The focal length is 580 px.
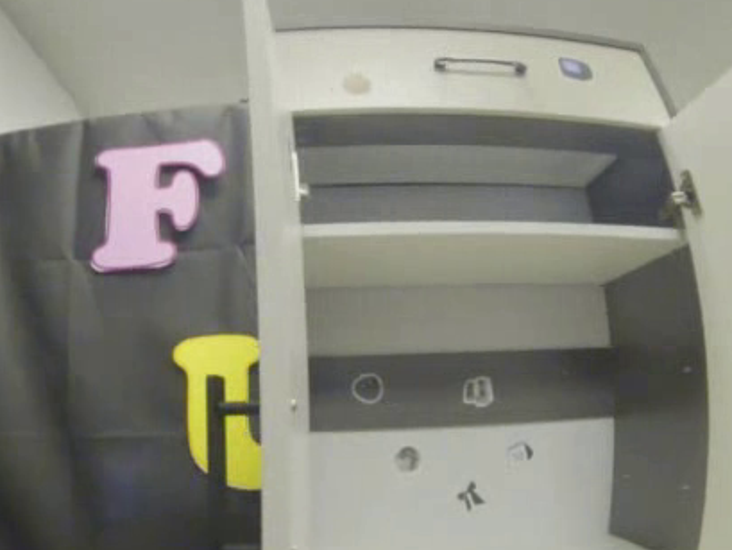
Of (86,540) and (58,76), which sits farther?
(58,76)

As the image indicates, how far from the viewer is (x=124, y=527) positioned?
37.15 inches

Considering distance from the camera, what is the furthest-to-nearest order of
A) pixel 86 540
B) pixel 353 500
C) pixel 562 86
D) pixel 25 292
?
pixel 25 292
pixel 86 540
pixel 353 500
pixel 562 86

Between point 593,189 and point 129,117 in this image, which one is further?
point 129,117

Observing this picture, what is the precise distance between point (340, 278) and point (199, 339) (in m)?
0.412

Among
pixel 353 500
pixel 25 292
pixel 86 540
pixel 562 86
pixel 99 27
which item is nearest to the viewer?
pixel 562 86

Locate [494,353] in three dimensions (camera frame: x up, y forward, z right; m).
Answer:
(-0.139, 0.924, 0.217)

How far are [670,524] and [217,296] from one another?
37.49 inches

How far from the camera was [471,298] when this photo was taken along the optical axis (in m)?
0.951

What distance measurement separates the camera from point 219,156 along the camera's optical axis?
126.6 centimetres

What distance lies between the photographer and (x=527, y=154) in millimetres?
855

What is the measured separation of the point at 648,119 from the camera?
27.90 inches

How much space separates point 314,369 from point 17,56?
2416 millimetres

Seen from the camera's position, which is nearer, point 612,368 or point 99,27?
point 612,368

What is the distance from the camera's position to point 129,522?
949 millimetres

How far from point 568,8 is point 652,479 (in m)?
2.661

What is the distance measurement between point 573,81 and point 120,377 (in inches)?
39.71

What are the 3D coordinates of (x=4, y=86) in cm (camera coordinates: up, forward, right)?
(102.2, 202.6, -148.1)

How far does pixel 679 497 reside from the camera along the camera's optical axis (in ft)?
2.177

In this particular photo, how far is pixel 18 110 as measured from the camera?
214.6cm

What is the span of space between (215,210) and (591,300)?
793 millimetres

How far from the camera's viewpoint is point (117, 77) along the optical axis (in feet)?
9.434

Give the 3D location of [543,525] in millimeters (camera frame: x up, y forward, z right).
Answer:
(-448, 845, 322)
